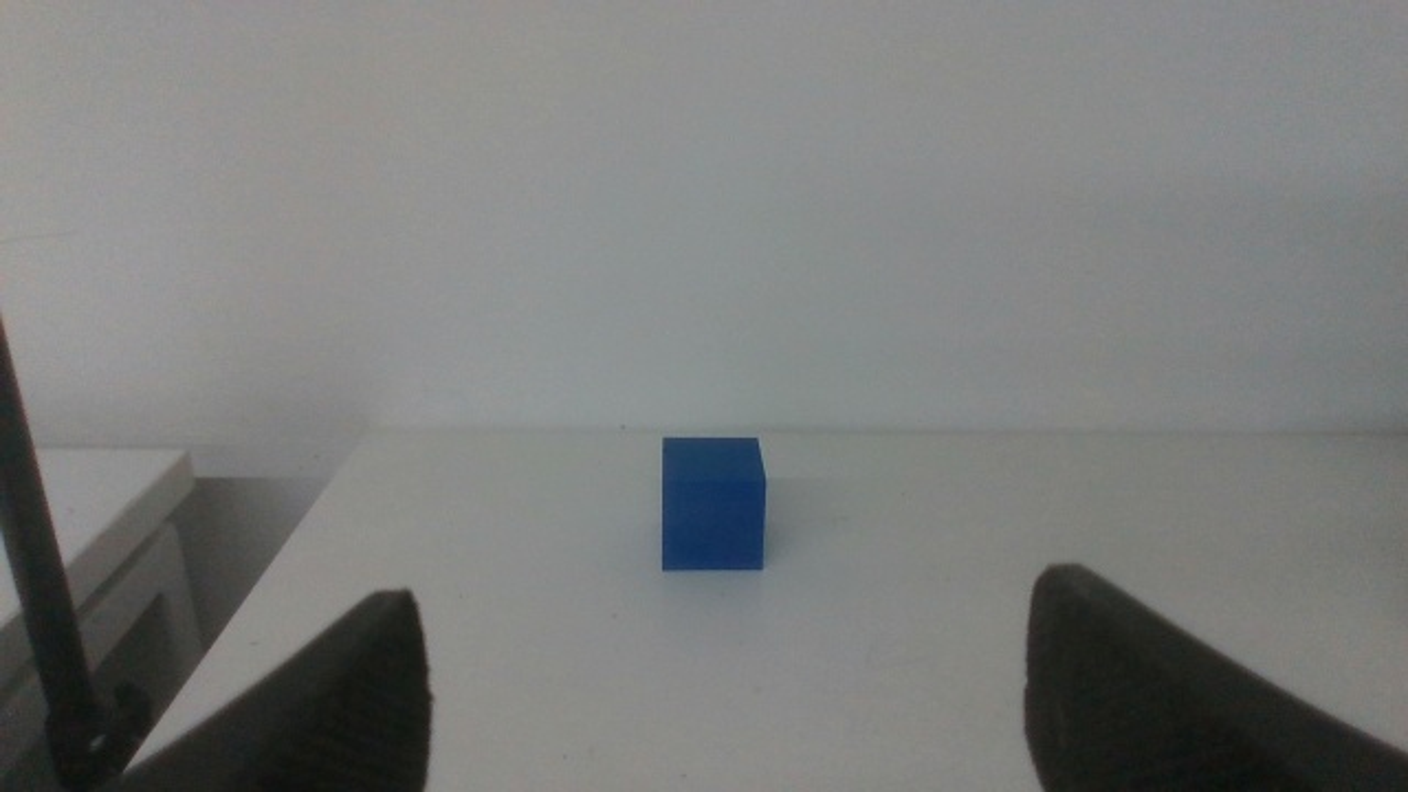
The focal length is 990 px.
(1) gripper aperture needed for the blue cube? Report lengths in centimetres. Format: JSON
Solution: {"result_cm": 4.9}
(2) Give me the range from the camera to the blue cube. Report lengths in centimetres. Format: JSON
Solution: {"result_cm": 47.4}
